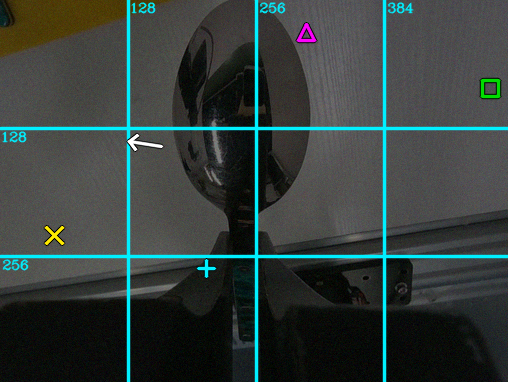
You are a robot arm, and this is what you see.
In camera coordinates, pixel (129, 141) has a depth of 268 mm.
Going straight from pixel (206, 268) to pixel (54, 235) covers 296 mm.
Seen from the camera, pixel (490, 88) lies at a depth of 246 mm.
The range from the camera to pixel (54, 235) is 320 mm.
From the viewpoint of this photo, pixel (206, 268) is 97 mm away.
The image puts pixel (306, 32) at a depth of 226 mm.
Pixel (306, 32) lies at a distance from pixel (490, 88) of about 156 mm.
